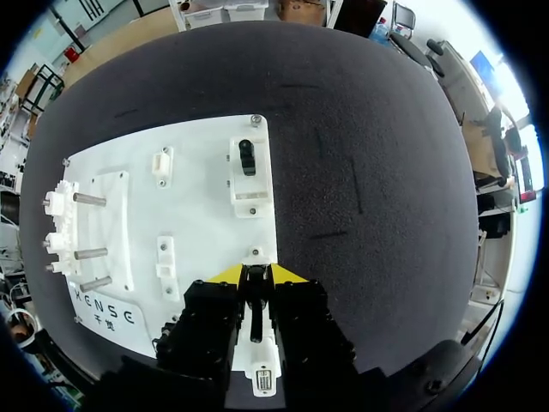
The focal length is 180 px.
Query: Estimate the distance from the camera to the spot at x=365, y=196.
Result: 15.8 centimetres
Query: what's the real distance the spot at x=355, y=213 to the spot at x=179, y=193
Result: 15.9 centimetres
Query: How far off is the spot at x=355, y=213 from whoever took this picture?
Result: 15.5 centimetres
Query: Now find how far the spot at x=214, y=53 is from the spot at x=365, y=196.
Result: 25.2 centimetres
